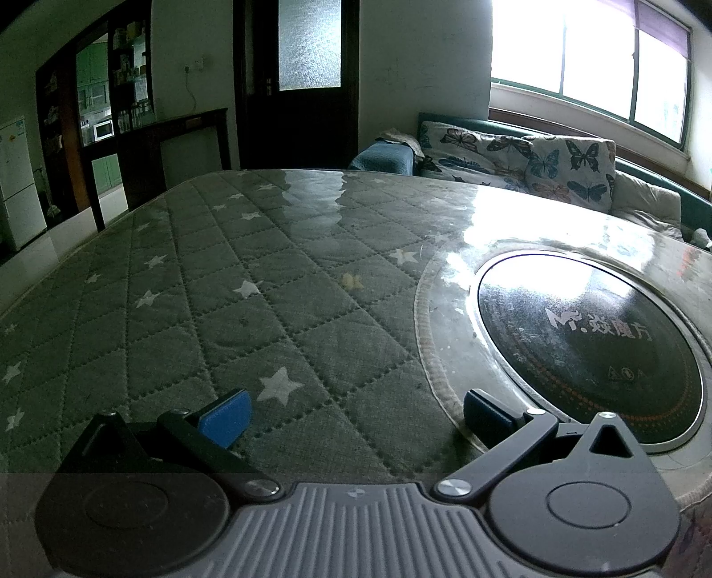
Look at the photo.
Which lies at the greater depth: the spot at pixel (627, 277) or the spot at pixel (152, 84)?

The spot at pixel (152, 84) sits farther back.

Checking: how far is the spot at pixel (245, 273) from my camera right now?

The camera is 10.1 in from the spot at pixel (245, 273).

Less than 5 in from the camera: is that where the spot at pixel (208, 326) is?

Nope.

